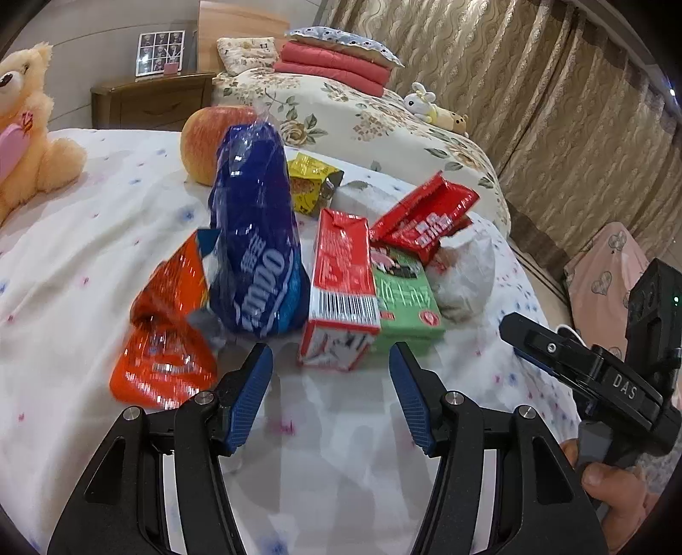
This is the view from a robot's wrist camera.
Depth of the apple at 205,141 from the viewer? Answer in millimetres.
176 millimetres
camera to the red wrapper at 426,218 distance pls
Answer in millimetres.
163 millimetres
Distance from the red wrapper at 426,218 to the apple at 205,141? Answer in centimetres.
18 centimetres
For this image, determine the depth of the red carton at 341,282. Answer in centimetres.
12 centimetres
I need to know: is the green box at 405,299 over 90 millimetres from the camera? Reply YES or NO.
YES
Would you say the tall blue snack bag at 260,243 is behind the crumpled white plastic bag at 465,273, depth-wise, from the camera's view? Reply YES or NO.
NO
